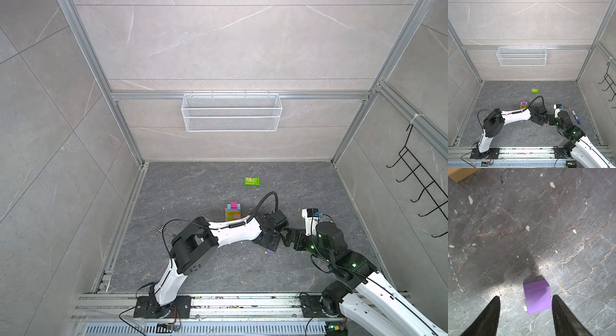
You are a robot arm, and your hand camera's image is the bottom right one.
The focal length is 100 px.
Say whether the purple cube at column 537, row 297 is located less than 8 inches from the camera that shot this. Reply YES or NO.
YES.
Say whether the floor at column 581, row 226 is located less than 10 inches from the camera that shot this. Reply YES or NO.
YES.
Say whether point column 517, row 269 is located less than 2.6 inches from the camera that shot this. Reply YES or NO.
NO.
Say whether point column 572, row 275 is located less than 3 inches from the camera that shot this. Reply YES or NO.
NO.
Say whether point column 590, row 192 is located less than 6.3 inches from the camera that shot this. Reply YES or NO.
YES.
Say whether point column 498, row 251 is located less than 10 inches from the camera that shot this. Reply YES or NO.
YES.
